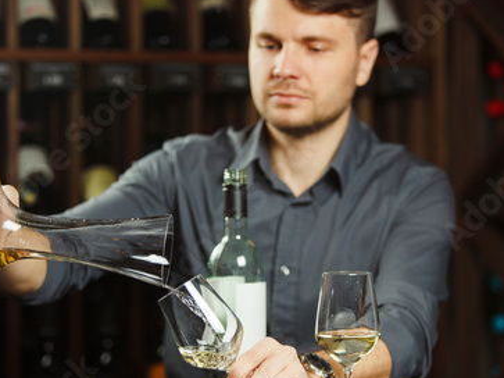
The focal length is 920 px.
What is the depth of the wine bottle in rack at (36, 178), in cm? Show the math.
Opposite edges: (35, 144), (36, 213)
Physical size ≈ 16.6 cm
Size in pixels = sqrt((36 - 35)^2 + (213 - 144)^2) = 69 px
Depth = focal length * physical size / size in pixels = 920 * 16.6 / 69 = 221.3 cm
